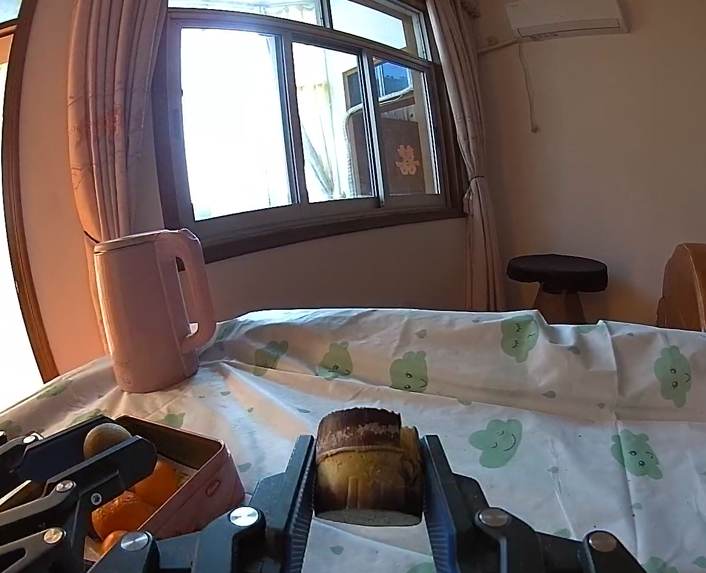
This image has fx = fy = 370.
whats closer to the camera the cloth at (542, 417) or the tin at (197, 480)
tin
what's the real distance the cloth at (542, 417) to the tin at (197, 480)
Use centimetres.
28.8
Relative to the spot at pixel (101, 491), how far back does the spot at pixel (123, 145) sit, in centimetres?
79.1
From where this photo was taken, how far away is the spot at pixel (633, 454), in centimetres?
21.0
Let me know the depth of the spot at pixel (336, 245). Use centimetres.
163.2
